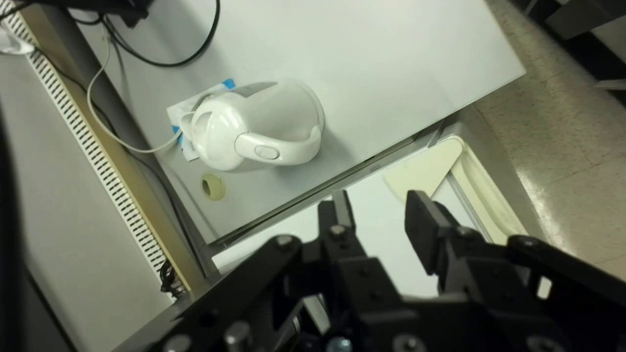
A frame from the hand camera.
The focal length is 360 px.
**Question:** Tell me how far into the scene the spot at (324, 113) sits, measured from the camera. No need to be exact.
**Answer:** The z-distance from the camera to the spot at (324, 113) is 67 cm.

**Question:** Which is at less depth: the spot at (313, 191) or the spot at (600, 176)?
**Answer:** Of the spot at (600, 176) and the spot at (313, 191), the one nearer the lens is the spot at (313, 191).

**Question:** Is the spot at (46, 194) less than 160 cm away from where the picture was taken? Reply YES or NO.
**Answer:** YES

